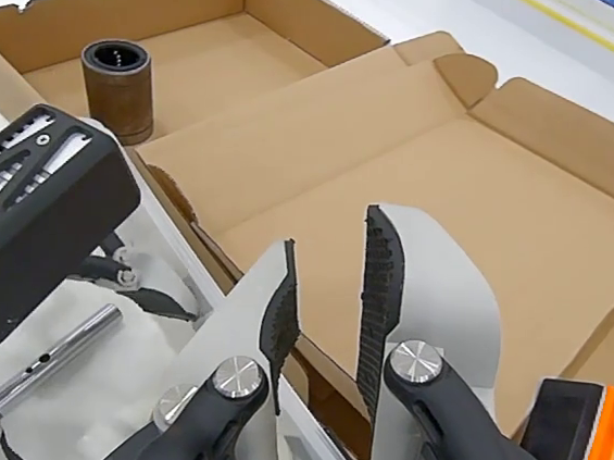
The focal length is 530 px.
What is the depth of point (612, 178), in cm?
42.5
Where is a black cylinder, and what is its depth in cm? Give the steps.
Pixel: (120, 89)
Opposite edges: (86, 95), (152, 90)
Span in the image = √((152 − 86)² + (95 − 90)²) = 66 px
Real span ≈ 4.9 cm
Distance from the camera = focal length × real span ÷ span in the image = 530 × 4.9 ÷ 66 = 39.3 cm
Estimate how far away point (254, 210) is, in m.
0.356
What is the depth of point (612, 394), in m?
0.259
